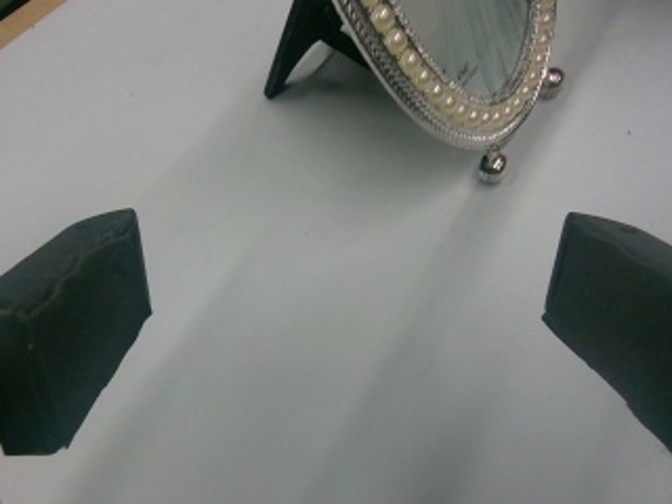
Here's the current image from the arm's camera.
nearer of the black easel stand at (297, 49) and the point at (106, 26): the black easel stand at (297, 49)
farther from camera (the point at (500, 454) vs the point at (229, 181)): the point at (229, 181)
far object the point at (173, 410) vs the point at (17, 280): the point at (173, 410)
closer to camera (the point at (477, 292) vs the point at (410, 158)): the point at (477, 292)
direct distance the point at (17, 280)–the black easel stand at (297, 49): 0.203 meters
